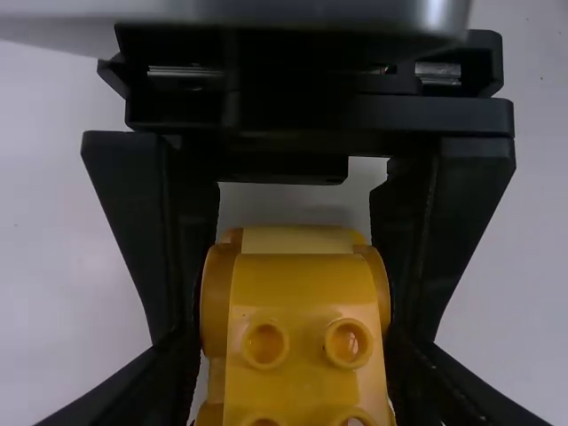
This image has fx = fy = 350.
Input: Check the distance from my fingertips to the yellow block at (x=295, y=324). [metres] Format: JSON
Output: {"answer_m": 0.023}
